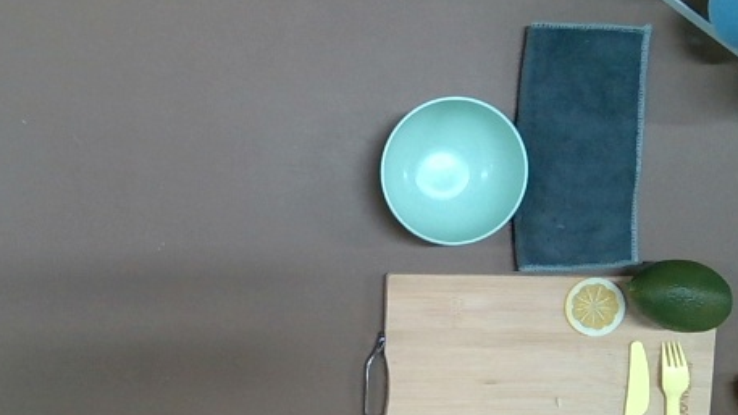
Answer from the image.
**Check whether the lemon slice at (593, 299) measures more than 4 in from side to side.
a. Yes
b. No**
b. No

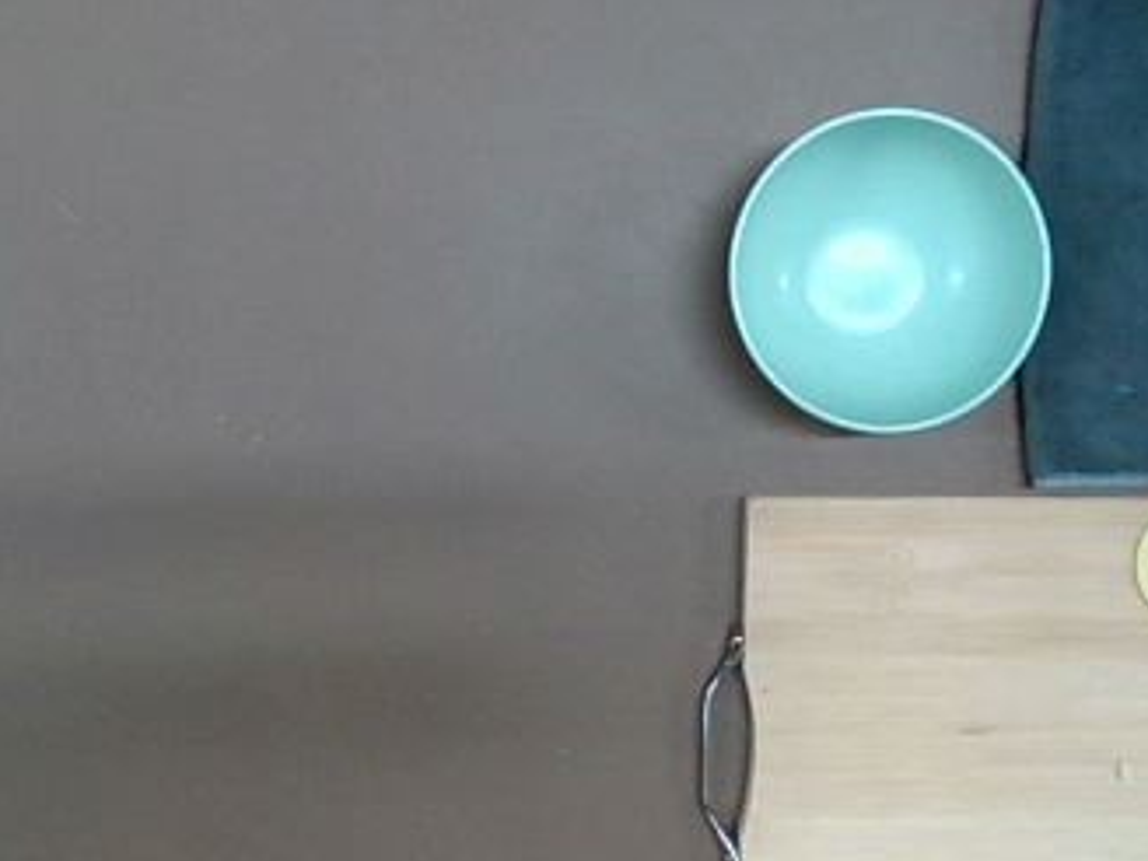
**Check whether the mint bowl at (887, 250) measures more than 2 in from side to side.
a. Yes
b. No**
a. Yes

